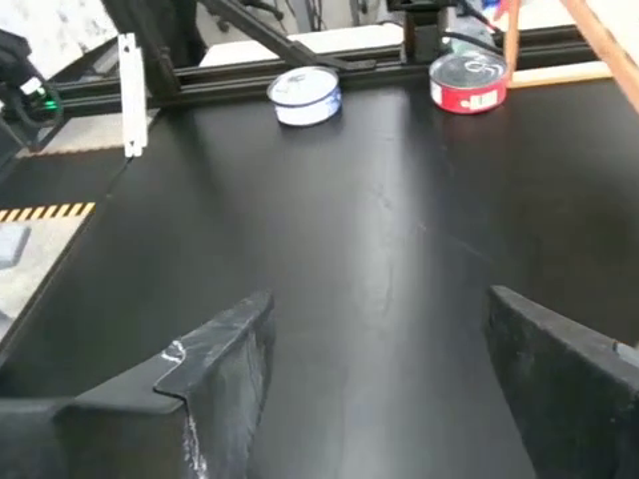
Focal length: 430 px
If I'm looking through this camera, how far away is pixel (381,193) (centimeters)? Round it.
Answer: 42 centimeters
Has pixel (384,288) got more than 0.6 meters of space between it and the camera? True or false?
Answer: false
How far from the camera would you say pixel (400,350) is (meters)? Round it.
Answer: 0.31 meters
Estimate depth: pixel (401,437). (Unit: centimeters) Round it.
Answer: 27 centimeters
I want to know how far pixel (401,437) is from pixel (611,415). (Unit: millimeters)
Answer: 230 millimeters
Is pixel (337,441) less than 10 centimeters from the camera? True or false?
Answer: false
